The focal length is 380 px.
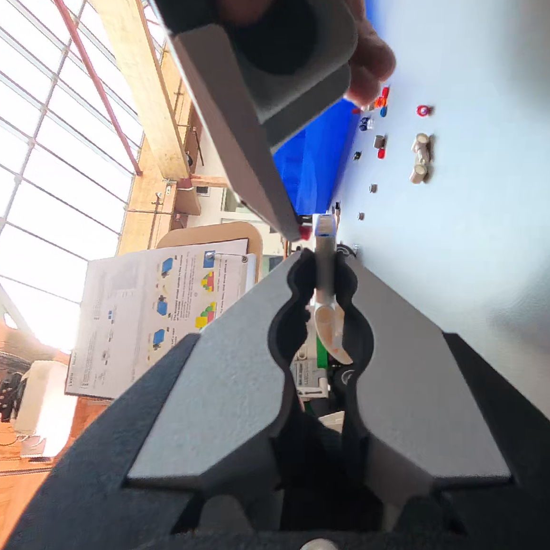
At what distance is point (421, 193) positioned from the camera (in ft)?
0.678

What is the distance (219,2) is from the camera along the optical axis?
12.0 cm

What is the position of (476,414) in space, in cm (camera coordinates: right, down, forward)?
(4.0, 2.8, 6.8)

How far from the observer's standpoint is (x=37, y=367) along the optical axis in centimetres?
332.0

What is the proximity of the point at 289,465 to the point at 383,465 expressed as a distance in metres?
0.018

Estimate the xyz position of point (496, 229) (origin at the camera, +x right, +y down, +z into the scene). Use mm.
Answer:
(80, -15, 127)

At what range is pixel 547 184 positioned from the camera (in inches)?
4.05

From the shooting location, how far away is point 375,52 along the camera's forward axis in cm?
16.7

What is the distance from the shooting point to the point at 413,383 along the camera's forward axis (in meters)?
0.077

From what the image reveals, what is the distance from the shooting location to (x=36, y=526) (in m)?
0.061

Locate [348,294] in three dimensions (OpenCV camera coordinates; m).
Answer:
(0.024, 0.007, 0.116)

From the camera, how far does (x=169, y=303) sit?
0.721m

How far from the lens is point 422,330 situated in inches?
3.61
